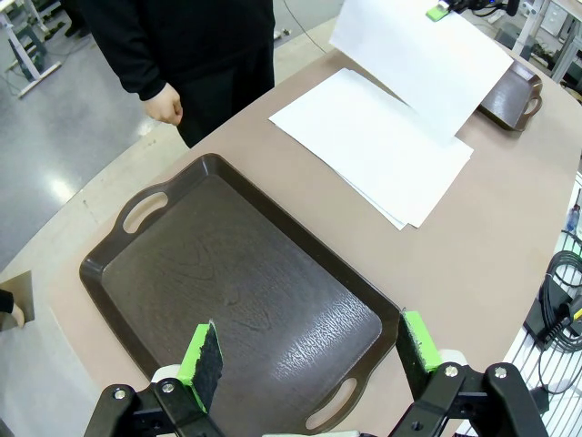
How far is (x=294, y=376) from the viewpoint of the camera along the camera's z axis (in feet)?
1.244

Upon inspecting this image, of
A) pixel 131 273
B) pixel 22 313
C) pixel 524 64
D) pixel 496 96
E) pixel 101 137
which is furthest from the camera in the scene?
pixel 101 137

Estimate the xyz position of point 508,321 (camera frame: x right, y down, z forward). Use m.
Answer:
(0.326, 0.148, 0.397)

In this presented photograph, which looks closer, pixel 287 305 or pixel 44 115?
pixel 287 305

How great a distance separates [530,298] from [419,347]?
456 mm

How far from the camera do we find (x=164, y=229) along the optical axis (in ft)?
1.544

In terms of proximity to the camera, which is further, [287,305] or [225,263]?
[225,263]

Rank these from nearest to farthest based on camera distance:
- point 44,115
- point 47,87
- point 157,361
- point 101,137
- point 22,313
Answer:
point 157,361 → point 22,313 → point 101,137 → point 44,115 → point 47,87

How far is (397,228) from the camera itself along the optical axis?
467mm

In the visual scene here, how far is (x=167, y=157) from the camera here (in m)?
1.663

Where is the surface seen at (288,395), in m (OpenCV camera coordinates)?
(-0.002, 0.214, 0.368)

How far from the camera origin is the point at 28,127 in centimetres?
191.2

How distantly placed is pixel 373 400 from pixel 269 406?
0.131 meters

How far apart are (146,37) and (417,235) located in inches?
23.73

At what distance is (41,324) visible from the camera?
4.148ft

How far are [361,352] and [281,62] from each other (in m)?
2.012

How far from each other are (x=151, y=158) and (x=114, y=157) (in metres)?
0.266

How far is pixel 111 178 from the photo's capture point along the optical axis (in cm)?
163.0

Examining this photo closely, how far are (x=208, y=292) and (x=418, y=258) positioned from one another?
0.300 metres

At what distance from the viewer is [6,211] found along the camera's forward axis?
1576 millimetres

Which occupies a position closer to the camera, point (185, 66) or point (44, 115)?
point (185, 66)

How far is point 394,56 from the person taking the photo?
0.508m

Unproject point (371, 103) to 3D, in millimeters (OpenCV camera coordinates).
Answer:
(153, -225, 578)
